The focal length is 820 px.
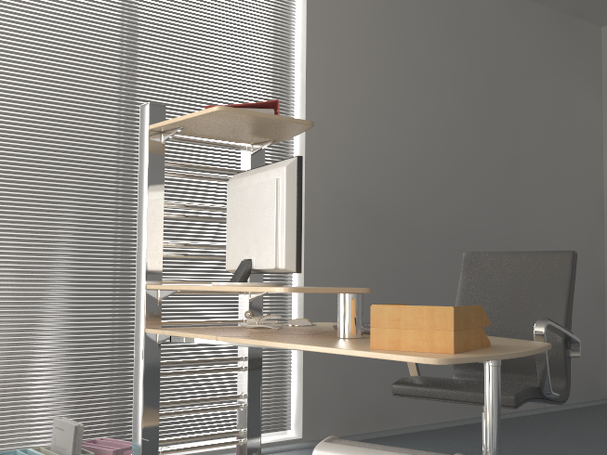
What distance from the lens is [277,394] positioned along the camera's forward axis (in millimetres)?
4519

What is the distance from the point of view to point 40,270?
3691mm

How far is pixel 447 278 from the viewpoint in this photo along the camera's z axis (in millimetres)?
5367

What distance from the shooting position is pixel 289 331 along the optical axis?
286 cm

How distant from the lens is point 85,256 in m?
3.83

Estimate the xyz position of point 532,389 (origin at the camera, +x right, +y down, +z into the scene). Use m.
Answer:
(0.81, 0.57, 2.94)

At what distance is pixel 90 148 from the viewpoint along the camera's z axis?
3880 mm

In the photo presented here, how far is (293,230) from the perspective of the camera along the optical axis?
8.58 feet

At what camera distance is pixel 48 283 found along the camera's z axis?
3.71 metres

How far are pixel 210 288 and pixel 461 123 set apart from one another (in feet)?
10.8

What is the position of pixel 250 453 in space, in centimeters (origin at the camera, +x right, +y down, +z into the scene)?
(-21, 90, 326)

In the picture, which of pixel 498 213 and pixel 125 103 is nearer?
pixel 125 103

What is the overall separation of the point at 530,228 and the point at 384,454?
3979 mm

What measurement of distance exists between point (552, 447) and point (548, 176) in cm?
222

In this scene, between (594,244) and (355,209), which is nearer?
(355,209)

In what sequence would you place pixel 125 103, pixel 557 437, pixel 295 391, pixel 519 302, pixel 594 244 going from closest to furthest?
pixel 519 302
pixel 125 103
pixel 295 391
pixel 557 437
pixel 594 244

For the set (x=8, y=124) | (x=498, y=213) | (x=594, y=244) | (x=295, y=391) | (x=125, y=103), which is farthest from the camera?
(x=594, y=244)

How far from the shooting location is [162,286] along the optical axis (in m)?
2.88

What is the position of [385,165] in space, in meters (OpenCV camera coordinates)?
(0.50, -0.38, 5.04)

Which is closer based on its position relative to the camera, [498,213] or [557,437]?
[557,437]

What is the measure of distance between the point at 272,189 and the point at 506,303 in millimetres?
1266

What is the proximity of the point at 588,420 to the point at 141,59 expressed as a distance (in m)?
3.80

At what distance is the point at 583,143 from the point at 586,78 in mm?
523
